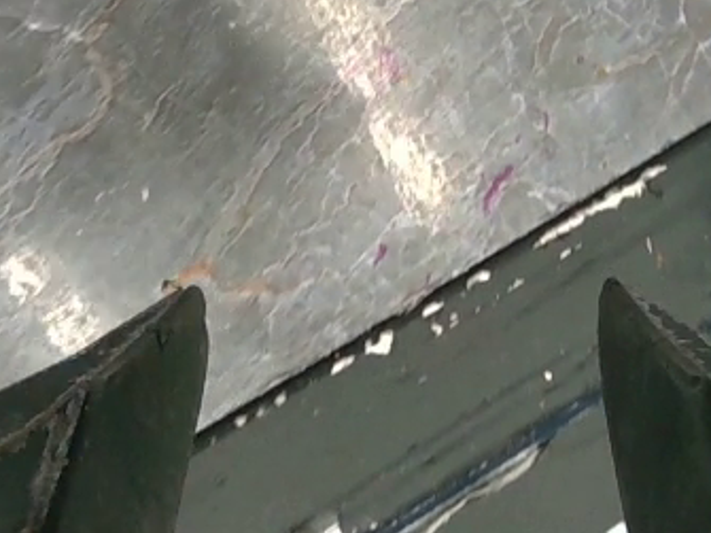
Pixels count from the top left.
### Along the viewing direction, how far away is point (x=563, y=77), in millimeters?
212 mm.

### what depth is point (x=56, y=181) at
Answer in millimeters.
About 186 mm.

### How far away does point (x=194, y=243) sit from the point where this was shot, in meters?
Estimated at 0.201 m.

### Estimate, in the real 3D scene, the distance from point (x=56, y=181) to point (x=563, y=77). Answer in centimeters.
Around 12.6 cm, point to point.

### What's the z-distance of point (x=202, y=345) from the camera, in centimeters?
Maybe 14.5 cm.

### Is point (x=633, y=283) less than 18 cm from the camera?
no

